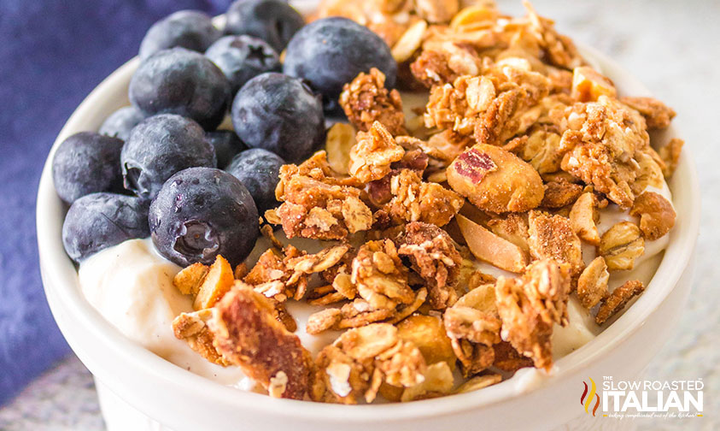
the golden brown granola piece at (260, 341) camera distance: 0.14 meters
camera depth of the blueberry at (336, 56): 0.18 meters
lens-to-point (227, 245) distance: 0.16 meters
